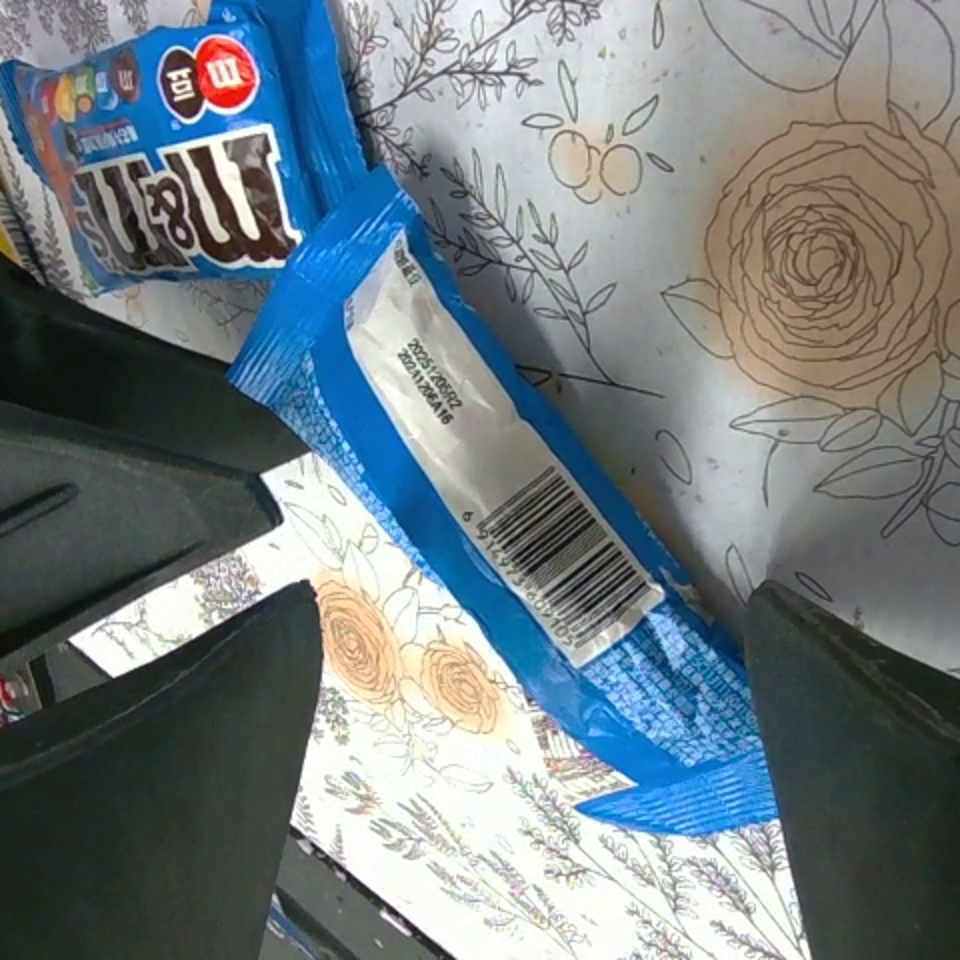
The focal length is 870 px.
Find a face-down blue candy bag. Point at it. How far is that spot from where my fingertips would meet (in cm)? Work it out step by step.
Where the fingertips would meet: at (531, 596), depth ~ 14.9 cm
Face-down blue candy bag: at (377, 365), depth ~ 15.7 cm
Forward = object depth - fingertip depth = 15.7 - 14.9 = 0.8 cm
Right of the fingertips ~ -2.8 cm
Down from the fingertips ~ -4.1 cm
Straight-line distance = sqrt(forward**2 + right**2 + down**2) = sqrt(0.8**2 + (-2.8)**2 + (-4.1)**2) = 5.0 cm
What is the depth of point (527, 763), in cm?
21.6
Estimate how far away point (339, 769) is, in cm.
28.1
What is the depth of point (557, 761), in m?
0.21
